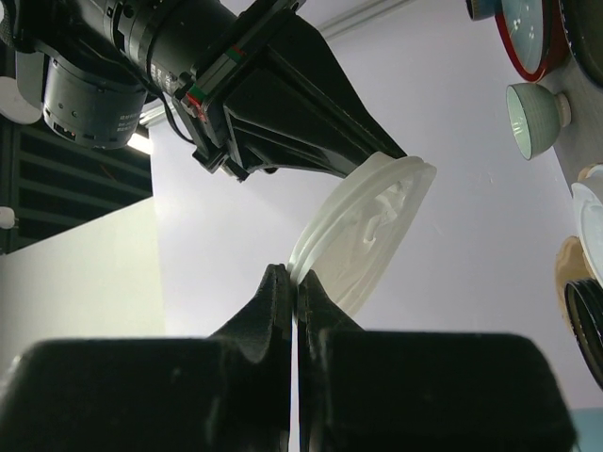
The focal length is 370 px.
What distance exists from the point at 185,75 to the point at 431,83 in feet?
2.32

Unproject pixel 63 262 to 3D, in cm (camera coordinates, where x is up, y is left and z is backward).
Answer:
(-11.1, 77.1, -118.3)

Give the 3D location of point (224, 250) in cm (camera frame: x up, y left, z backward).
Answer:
(-5.5, 18.5, -88.2)

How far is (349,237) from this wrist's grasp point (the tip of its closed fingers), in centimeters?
2.9

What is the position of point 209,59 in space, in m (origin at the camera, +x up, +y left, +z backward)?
(0.073, 0.040, -0.159)

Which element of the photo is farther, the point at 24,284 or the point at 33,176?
the point at 33,176

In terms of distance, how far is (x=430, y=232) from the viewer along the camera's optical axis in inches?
27.90

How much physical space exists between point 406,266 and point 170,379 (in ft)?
2.36

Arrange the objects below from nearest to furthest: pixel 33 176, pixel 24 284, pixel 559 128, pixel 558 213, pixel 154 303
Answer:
pixel 559 128 → pixel 558 213 → pixel 154 303 → pixel 24 284 → pixel 33 176

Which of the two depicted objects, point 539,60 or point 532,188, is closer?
point 539,60

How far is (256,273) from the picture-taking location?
2.752 feet

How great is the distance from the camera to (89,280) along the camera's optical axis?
1118 millimetres

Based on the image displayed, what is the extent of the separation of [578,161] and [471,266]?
0.24m

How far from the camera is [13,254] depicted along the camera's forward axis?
130.6 cm

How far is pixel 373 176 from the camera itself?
142 millimetres

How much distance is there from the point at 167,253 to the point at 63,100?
30.08 inches

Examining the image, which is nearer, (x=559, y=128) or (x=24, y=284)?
(x=559, y=128)

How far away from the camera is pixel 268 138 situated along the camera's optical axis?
0.582 feet

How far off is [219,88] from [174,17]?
53 mm

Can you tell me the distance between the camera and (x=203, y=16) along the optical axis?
0.17 m

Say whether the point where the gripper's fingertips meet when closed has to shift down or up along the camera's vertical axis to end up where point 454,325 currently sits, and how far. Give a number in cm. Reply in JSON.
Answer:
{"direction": "down", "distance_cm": 15.8}

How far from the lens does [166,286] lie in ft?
3.04

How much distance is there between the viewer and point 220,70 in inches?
6.17

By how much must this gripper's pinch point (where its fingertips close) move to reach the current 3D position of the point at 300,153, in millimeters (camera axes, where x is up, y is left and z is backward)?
(57, -2, -43)

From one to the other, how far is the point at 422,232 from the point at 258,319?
671 mm

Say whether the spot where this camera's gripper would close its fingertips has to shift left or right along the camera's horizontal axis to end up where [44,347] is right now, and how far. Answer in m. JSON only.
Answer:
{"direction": "left", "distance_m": 0.020}

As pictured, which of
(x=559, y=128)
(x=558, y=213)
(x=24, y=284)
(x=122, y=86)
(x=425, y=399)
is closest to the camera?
(x=425, y=399)
